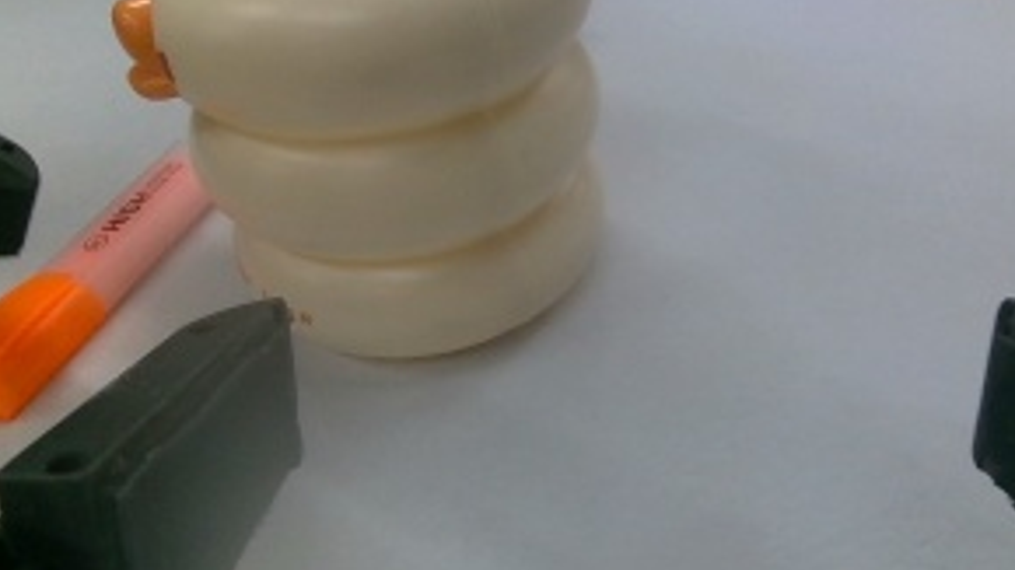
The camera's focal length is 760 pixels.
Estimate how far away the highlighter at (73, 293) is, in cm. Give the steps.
Physical size ≈ 2.2 cm
Edges: (46, 266), (103, 323)
Apparent size = √((103 - 46)² + (323 - 266)²) = 81 px
Distance from the camera = focal length · physical size / apparent size = 760 · 2.2 / 81 = 20.6 cm
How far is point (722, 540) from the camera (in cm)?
15.3
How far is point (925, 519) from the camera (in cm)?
15.4
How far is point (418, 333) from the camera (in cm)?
18.1
